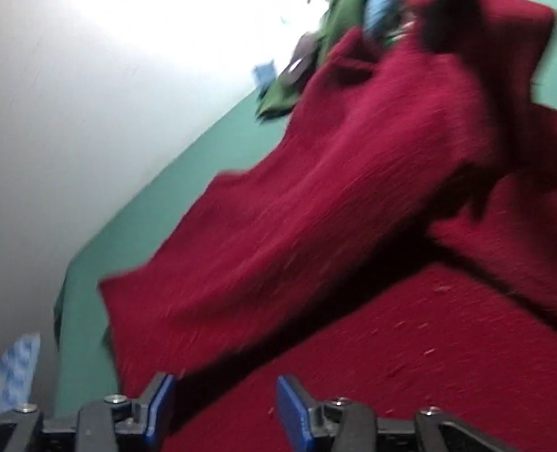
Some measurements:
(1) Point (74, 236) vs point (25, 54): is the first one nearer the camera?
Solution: No.
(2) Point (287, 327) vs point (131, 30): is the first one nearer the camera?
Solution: Yes.
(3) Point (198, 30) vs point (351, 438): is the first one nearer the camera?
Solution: No.
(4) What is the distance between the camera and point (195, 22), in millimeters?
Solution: Approx. 612mm.
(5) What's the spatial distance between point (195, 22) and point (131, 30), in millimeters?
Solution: Approx. 103mm.
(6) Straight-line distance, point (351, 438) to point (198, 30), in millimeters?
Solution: Approx. 665mm.
